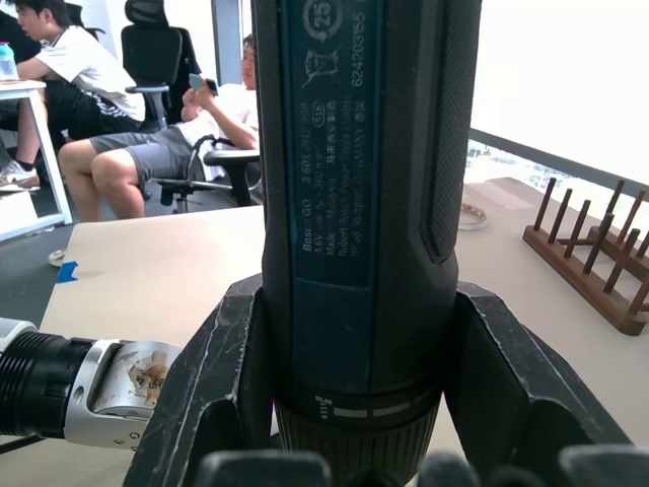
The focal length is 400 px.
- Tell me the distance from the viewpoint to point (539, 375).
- About 0.060 m.
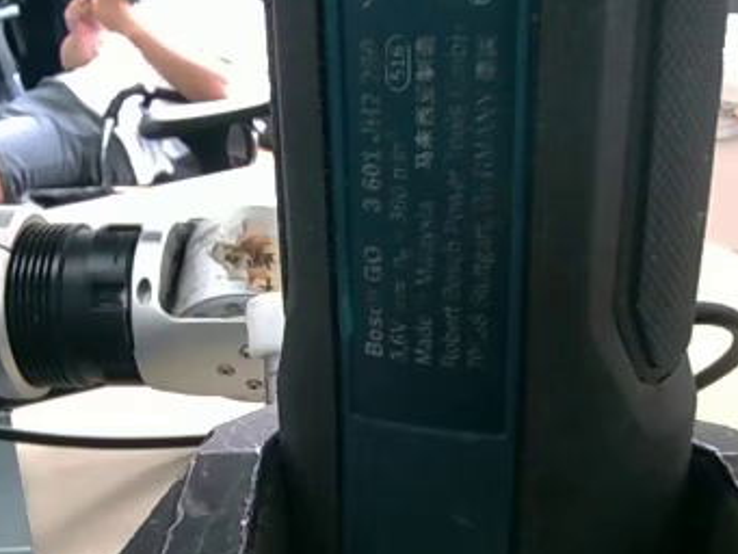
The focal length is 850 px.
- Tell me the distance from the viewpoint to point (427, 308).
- About 0.064 m.
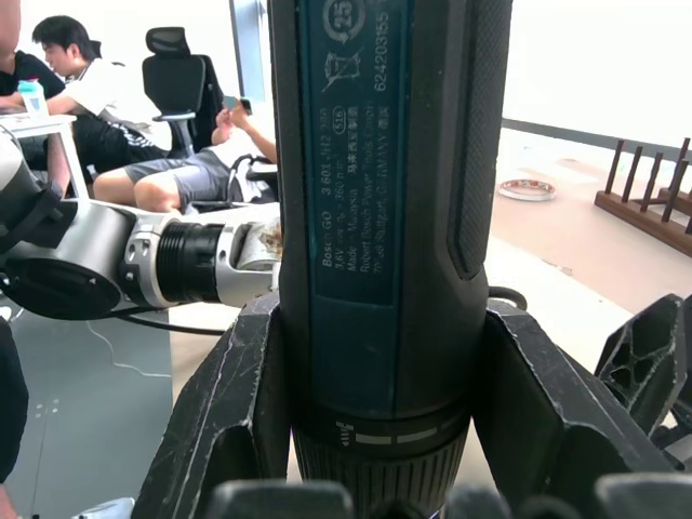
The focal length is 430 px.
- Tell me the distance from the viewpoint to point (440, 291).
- About 0.065 m.
